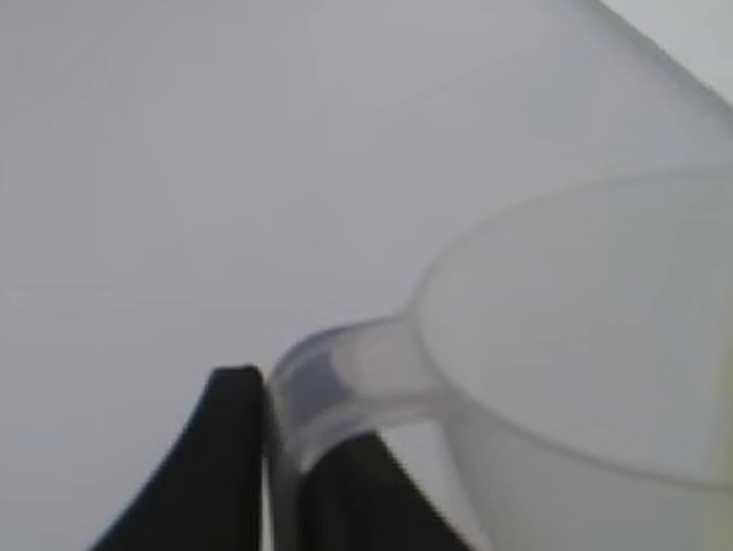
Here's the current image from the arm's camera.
Measure point (441, 42) to point (189, 452), straight line.
[A] 50 cm
[B] 96 cm
Answer: [A] 50 cm
Depth reading at point (441, 42)?
[A] 34 cm
[B] 57 cm
[C] 21 cm
Answer: [B] 57 cm
So is point (189, 452) further from the camera than 4.8 cm, would you say?
[A] No
[B] Yes
Answer: [B] Yes
Taking depth into account, what's the distance between point (279, 408) and point (324, 490)? (in centimetres) Roughly is fine.
Answer: 2 cm
Where along the depth axis is point (324, 490), counting from the camera?
[A] 9 cm
[B] 16 cm
[C] 29 cm
[D] 5 cm
Answer: [A] 9 cm
